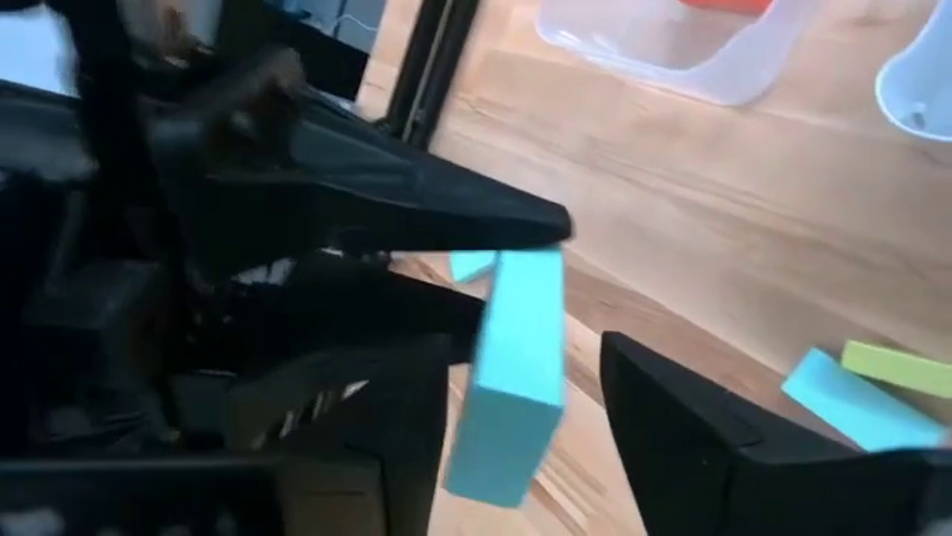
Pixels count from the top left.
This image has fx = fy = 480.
> If the camera panned left, would the light blue block at column 857, row 408's distance from the centre of the view grow?
Yes
> From the camera's view, which way would the yellow-green block at column 897, row 367 have to be slid to move it toward the gripper, left or right?
Left
> From the wrist camera's view, which side of the yellow-green block at column 897, row 367 faces away from the gripper: right or left?
Right
